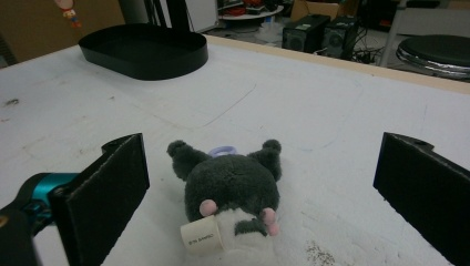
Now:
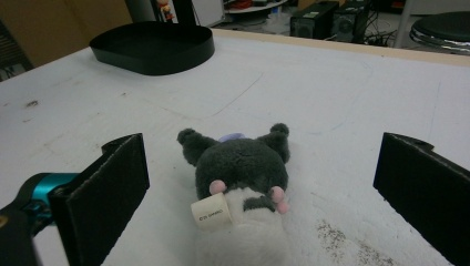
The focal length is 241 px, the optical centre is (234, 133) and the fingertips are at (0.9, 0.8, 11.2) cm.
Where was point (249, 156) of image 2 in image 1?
[242, 175]
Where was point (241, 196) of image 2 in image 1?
[232, 219]
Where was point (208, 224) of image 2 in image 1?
[198, 248]
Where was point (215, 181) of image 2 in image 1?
[206, 200]
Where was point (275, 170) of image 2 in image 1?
[267, 190]
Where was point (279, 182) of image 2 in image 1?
[271, 202]
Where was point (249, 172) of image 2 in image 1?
[241, 192]
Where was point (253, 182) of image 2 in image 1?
[245, 202]
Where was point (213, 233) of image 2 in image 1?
[202, 258]
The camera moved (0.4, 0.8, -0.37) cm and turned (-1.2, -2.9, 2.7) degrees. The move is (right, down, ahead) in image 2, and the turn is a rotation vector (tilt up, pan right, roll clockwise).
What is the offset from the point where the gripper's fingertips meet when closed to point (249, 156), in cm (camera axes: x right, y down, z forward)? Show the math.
Match in image 1: (242, 175)
Lens distortion: small
Corrected for the turn = (242, 175) rotated by (1.2, 2.9, -2.7) degrees = (256, 169)
Shift in y = 169 - 156 = 13 px
Pixels from centre = 169 - 133 = 36 px
Depth = (focal length * move down - pixels from centre * move ahead) / shift = (241 * 0.8 - 36 * (-0.37)) / 13 = (192.8 - (-13.32)) / 13 = 206.12 / 13 = 15.9 cm
Right of the camera = (x - centre x) * depth / focal length = (249 - 234) * 15.9 / 241 = 1.0 cm
Down from the camera = (y - centre y) * depth / focal length = (156 - 133) * 15.9 / 241 = 1.5 cm
From the fingertips = (right, down, depth) - fingertips = (1.0, 1.5, 15.9) - (0.9, 0.8, 11.2) = (0.1, 0.7, 4.7) cm
If I closed now, would that point be between the fingertips? no
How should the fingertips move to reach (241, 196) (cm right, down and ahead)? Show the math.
Match in image 1: (232, 219)
Lens distortion: small
Corrected for the turn = (232, 219) rotated by (1.2, 2.9, -2.7) degrees = (248, 213)
Shift in y = 213 - 196 = 17 px
Pixels from centre = 213 - 133 = 80 px
Depth = (focal length * move down - pixels from centre * move ahead) / shift = (241 * 0.8 - 80 * (-0.37)) / 17 = (192.8 - (-29.6)) / 17 = 222.4 / 17 = 13.1 cm
Right of the camera = (x - centre x) * depth / focal length = (241 - 234) * 13.1 / 241 = 0.4 cm
Down from the camera = (y - centre y) * depth / focal length = (196 - 133) * 13.1 / 241 = 3.4 cm
From the fingertips = (right, down, depth) - fingertips = (0.4, 3.4, 13.1) - (0.9, 0.8, 11.2) = (-0.5, 2.6, 1.9) cm
If I closed now, would that point be between the fingertips? no
